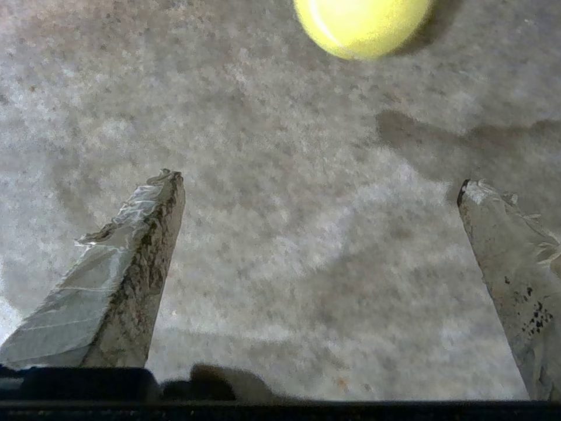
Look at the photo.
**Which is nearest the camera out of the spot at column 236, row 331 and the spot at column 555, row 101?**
the spot at column 555, row 101

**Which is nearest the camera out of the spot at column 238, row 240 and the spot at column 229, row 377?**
the spot at column 238, row 240

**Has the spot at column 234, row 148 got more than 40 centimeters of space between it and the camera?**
no

